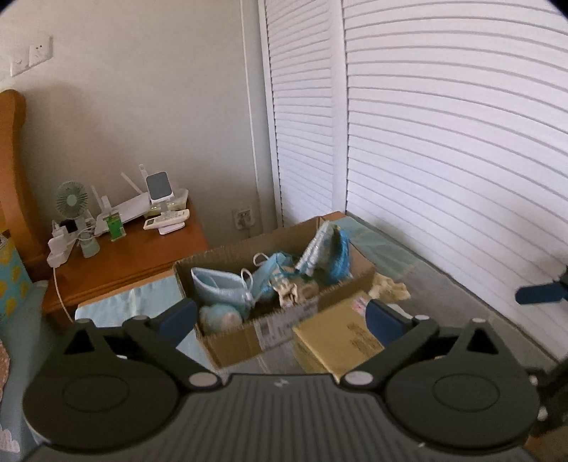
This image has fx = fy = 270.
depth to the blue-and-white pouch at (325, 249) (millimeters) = 347
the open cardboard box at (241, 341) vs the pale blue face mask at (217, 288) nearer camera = open cardboard box
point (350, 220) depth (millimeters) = 524
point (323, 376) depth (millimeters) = 61
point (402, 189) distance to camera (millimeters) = 422
